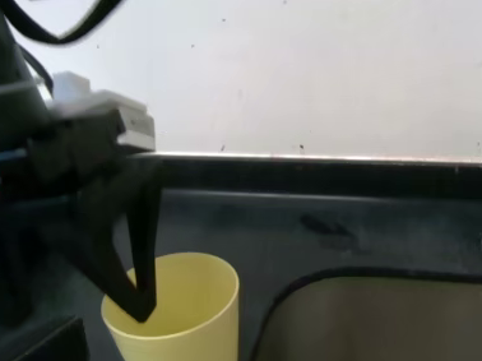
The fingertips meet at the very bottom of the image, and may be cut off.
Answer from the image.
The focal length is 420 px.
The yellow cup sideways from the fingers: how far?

The off-center distance of the yellow cup from the gripper centerline is 58 mm to the left.

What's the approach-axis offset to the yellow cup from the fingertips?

The approach depth from the fingertips to the yellow cup is about 84 mm.

